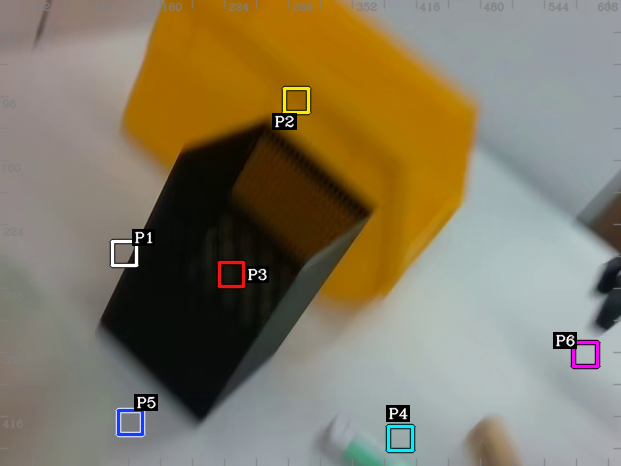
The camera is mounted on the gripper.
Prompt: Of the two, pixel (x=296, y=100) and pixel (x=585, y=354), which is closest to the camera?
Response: It looks like pixel (x=296, y=100) is nearer.

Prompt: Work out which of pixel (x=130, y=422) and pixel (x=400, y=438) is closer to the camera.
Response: Pixel (x=130, y=422) is closer to the camera.

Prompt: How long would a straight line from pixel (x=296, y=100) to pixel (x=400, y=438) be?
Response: The distance is about 21.5cm.

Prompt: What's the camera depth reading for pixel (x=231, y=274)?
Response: It's roughly 31.3cm from the lens.

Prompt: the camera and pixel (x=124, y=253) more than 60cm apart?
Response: No.

